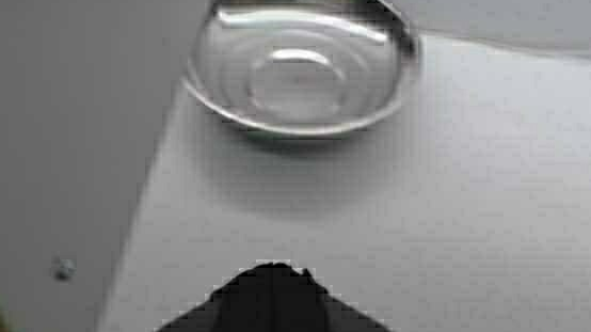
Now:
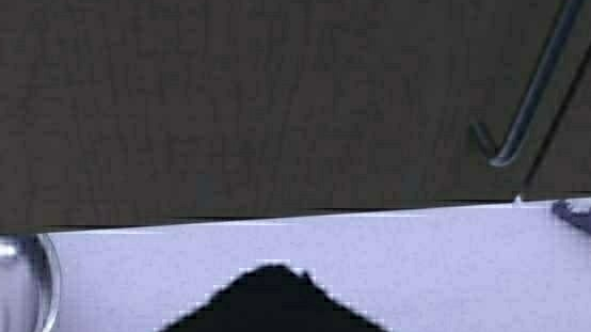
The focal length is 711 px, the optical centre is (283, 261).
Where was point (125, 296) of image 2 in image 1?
[462, 93]
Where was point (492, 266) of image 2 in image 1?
out of view
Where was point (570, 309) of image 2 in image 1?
out of view
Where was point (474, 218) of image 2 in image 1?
out of view
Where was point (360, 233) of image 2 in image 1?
out of view
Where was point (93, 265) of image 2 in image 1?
[441, 66]
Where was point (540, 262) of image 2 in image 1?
out of view
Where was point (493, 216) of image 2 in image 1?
out of view
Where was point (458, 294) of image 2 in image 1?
out of view
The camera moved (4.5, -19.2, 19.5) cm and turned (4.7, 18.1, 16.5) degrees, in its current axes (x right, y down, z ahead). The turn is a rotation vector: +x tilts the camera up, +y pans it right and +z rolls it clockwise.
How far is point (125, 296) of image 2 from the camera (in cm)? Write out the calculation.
Same point in image 1: (462, 93)
Lens distortion: small
Without the rotation = (462, 93) rotated by (-4.7, -18.1, -16.5) degrees = (191, 145)
Disparity in y = 145 − 296 = -151 px
Pixels from centre = 145 − 261 = -116 px
Depth = (focal length × move down − pixels from centre × move ahead) ÷ disparity = (711 × (-19.2) − (-116) × 19.5) ÷ (-151) = (-13651.2 − (-2262)) ÷ (-151) = -11389.2 ÷ (-151) = 75.4 cm
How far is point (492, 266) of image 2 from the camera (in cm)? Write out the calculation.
Same point in image 1: out of view, so can't triangulate
Estimated depth ≈ 79.7 cm
